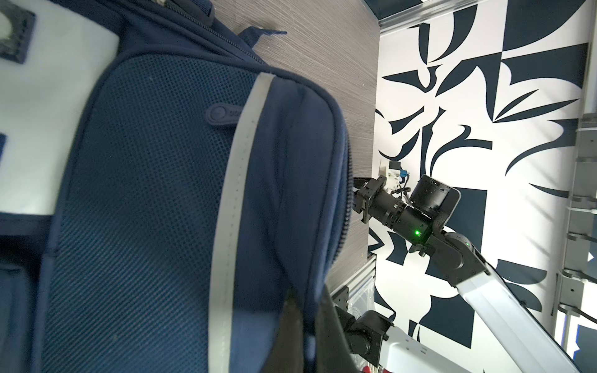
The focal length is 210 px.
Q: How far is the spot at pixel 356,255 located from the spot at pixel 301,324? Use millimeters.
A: About 622 mm
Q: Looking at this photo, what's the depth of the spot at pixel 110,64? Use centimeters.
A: About 12.0 cm
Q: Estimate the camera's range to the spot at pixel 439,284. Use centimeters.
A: About 63.7 cm
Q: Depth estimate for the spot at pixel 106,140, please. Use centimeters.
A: About 11.2 cm
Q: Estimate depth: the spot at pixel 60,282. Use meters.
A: About 0.105 m
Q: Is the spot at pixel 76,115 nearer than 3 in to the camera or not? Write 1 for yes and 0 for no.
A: 0
